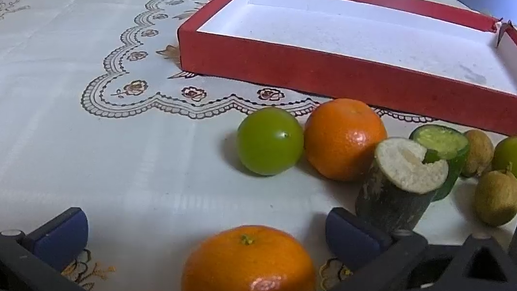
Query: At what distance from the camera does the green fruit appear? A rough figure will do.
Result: 167 millimetres
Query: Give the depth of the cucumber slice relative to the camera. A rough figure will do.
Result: 147 millimetres
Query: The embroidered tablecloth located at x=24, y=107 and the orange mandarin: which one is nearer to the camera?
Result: The orange mandarin
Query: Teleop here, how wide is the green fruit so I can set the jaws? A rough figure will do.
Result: 33 millimetres
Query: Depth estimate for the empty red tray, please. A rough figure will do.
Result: 220 millimetres
